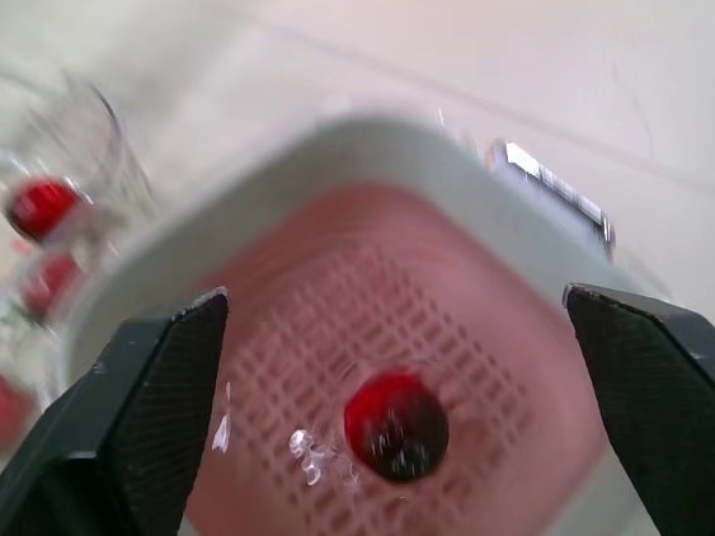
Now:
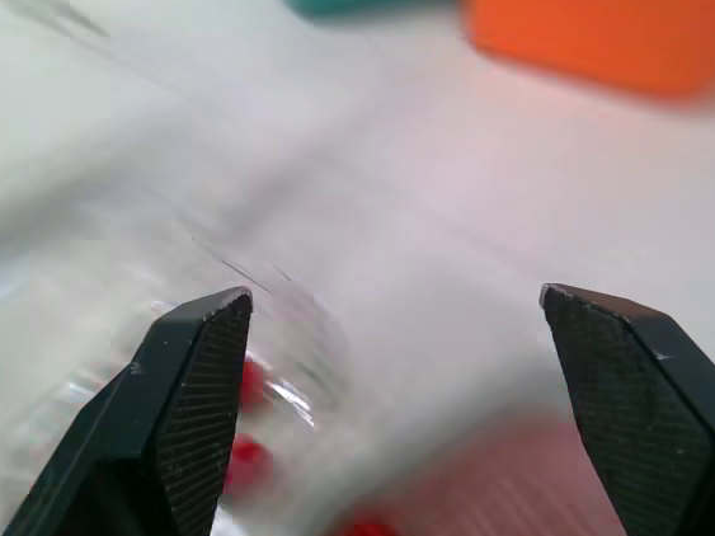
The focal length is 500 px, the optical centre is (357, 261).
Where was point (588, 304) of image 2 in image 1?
on the gripper
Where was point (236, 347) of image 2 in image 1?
on the gripper
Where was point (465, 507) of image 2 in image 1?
[301, 289]
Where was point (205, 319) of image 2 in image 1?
on the gripper
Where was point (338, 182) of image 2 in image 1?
[175, 14]
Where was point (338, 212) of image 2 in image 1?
[176, 45]
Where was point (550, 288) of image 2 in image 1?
on the gripper
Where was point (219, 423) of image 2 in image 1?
on the gripper
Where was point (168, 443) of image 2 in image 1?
on the gripper
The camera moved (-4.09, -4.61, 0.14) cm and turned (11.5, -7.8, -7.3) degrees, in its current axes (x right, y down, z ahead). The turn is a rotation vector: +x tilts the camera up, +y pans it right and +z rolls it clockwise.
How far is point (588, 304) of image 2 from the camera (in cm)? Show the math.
In image 1: it moves with the camera, so can't triangulate
Depth ≈ 8.4 cm
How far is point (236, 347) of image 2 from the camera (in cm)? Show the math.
In image 1: it moves with the camera, so can't triangulate
Depth ≈ 9.3 cm
